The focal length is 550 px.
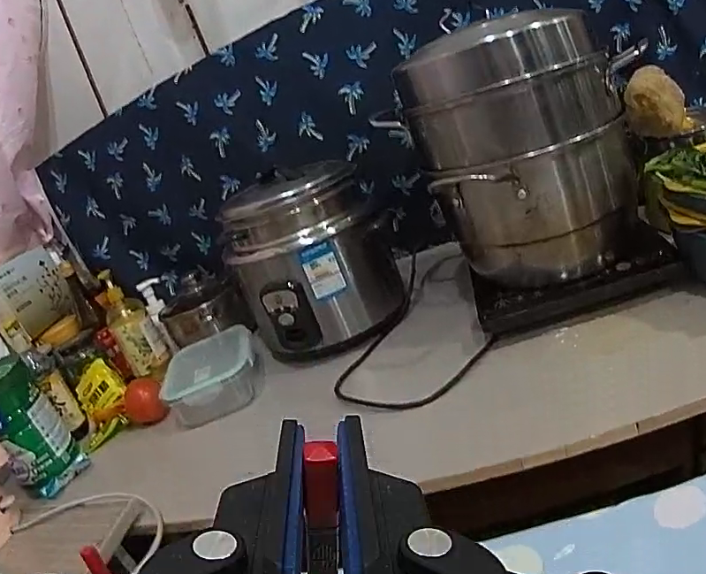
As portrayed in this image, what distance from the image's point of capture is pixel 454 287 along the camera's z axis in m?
0.897

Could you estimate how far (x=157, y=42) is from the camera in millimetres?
1044

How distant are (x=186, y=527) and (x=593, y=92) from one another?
68.5 centimetres

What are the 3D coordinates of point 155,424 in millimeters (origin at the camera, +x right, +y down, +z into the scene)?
(-318, 222, 823)

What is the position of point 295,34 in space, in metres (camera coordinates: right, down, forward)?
(-0.098, -0.452, 0.905)

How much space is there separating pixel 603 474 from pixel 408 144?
661 millimetres

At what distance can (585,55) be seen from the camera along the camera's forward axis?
553mm

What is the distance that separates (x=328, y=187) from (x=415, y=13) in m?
0.379

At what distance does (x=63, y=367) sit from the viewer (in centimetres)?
89.4

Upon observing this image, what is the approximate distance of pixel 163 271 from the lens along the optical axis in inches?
45.97

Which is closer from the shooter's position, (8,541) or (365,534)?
(365,534)

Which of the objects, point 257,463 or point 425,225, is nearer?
point 257,463

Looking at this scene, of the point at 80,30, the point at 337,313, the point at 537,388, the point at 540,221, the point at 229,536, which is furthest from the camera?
the point at 80,30

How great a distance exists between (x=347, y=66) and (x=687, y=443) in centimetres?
80.3

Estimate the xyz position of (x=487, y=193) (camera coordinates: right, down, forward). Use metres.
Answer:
(0.157, -0.109, 0.620)

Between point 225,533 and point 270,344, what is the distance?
0.771 m

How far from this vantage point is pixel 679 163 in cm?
50.9

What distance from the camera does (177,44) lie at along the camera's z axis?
104.2cm

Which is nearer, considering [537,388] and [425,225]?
[537,388]

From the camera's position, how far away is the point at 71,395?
34.85 inches

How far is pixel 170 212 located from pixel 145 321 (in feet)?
0.825

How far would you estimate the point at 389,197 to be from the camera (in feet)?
3.409

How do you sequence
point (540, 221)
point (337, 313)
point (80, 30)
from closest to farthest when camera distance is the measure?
1. point (540, 221)
2. point (337, 313)
3. point (80, 30)
